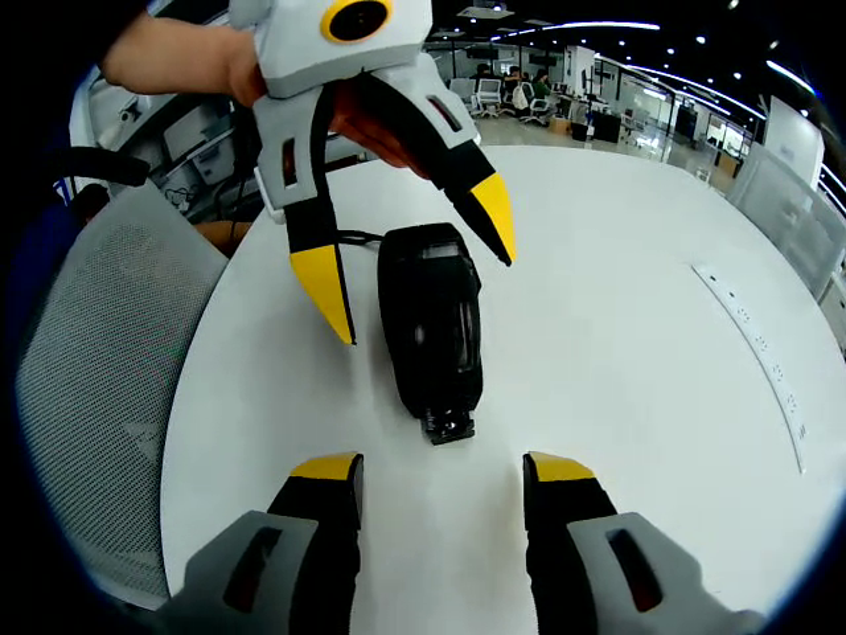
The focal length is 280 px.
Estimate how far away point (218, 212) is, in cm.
85.1
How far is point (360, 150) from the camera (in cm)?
84.3
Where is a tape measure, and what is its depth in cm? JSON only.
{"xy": [431, 324], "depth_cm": 12.1}
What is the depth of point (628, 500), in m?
0.107
